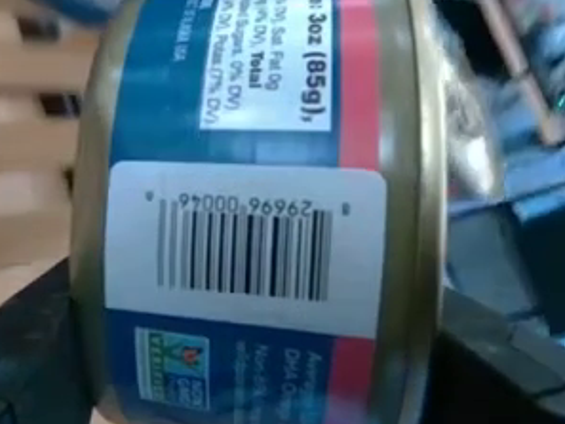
> Of the surface at (265, 189) and the surface at (556, 29), which has the smaller depth?
surface at (265, 189)
> How distant is the surface at (265, 189) from the barcode @ (250, 225), in centimeters? Just the number.
0.5
> What distance is the barcode @ (250, 225) from the camera at, in centimeters? Just the number.
7.5
> Depth reading at the surface at (96, 200), in centimeters? Just the number.
7.7
> How distant is the surface at (390, 324) from the surface at (96, 200), in centimeters? Just the number.
3.9
